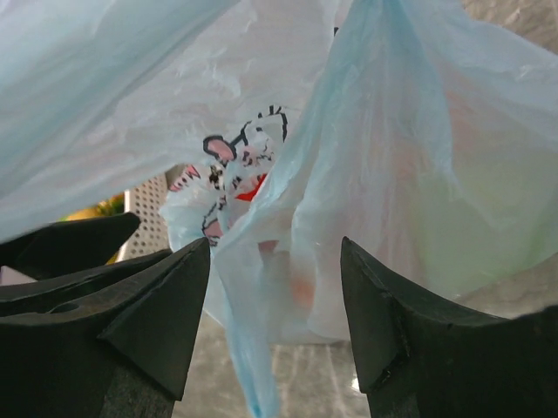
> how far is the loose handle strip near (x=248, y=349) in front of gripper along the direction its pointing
The loose handle strip near (x=248, y=349): 0.7 cm.
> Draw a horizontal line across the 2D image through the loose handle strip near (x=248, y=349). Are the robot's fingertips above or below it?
In the 2D image, the robot's fingertips are above the loose handle strip near (x=248, y=349).
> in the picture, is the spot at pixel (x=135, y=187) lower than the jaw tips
No.
